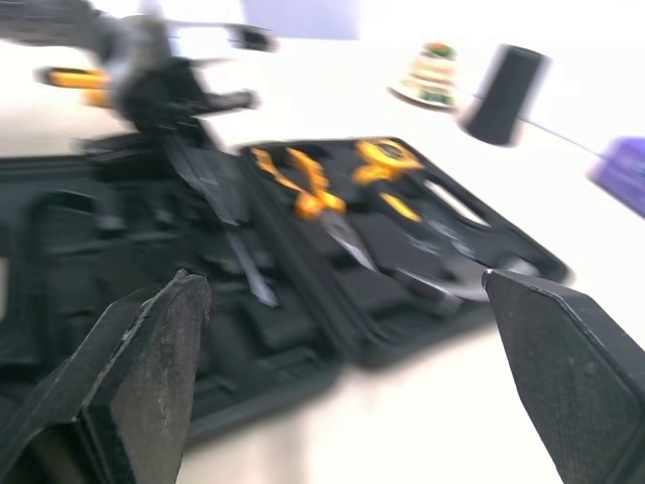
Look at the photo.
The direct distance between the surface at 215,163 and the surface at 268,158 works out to 7.7 centimeters.
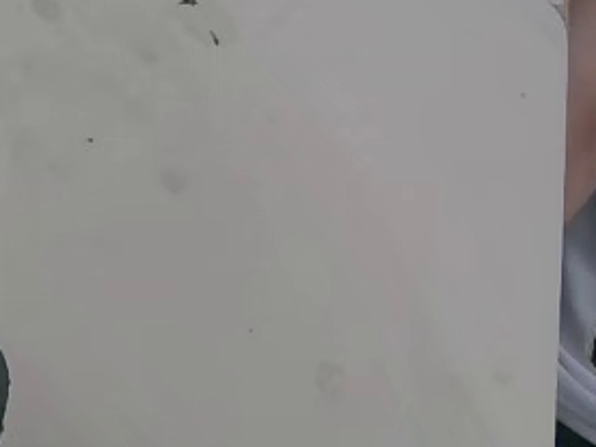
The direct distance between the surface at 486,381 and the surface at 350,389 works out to 5.1 centimeters.
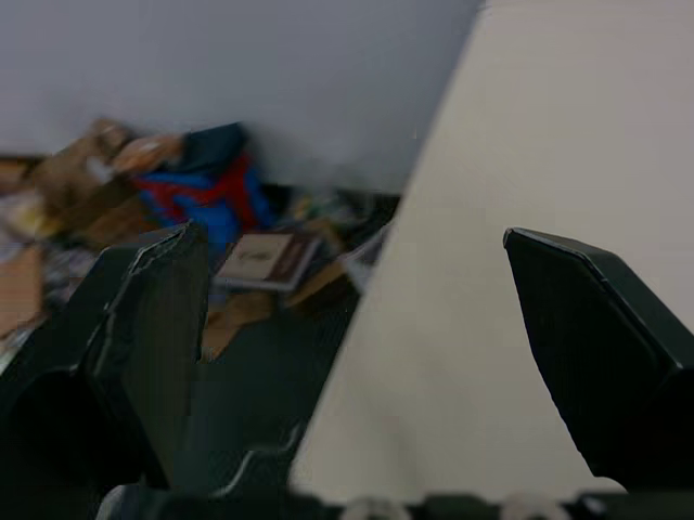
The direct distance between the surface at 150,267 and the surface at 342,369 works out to 16.0 centimeters.
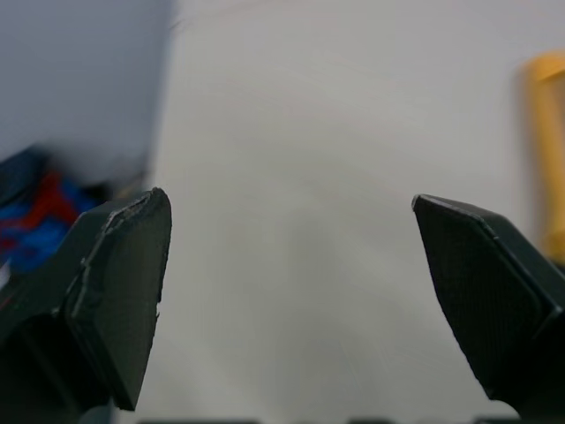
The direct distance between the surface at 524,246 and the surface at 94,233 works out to 8.1 centimeters.
